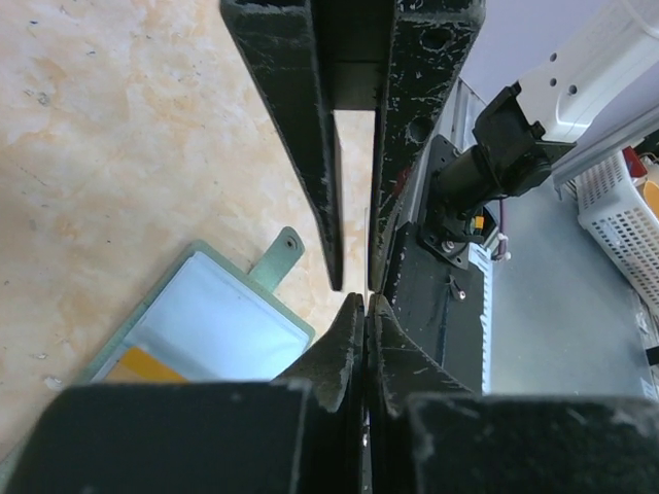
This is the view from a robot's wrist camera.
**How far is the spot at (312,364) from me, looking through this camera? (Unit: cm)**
8.7

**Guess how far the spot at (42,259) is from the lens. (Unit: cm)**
24.3

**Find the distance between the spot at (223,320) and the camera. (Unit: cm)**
27.7

